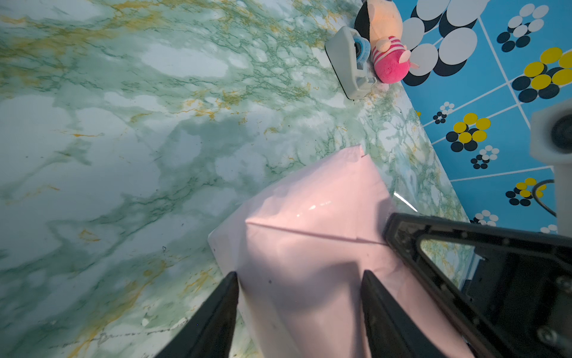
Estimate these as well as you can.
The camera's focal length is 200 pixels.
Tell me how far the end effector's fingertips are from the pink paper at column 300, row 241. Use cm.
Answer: approx. 2.2 centimetres
